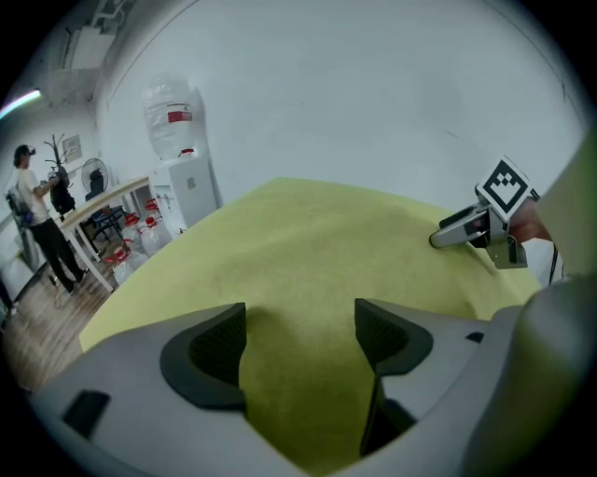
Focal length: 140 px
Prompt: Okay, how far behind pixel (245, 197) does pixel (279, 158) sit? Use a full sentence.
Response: Along the optical axis, pixel (279, 158) is offset behind pixel (245, 197) by 13 in.

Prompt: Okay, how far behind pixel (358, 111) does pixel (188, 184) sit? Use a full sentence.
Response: Along the optical axis, pixel (188, 184) is offset behind pixel (358, 111) by 8 in.

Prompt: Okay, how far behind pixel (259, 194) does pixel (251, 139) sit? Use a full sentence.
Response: Along the optical axis, pixel (251, 139) is offset behind pixel (259, 194) by 11 in.

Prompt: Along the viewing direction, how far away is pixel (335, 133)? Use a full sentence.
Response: The photo places pixel (335, 133) at a depth of 20 in.

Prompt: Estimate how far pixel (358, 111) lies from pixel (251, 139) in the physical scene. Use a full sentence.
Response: The real-world distance between pixel (251, 139) and pixel (358, 111) is approximately 20 in.

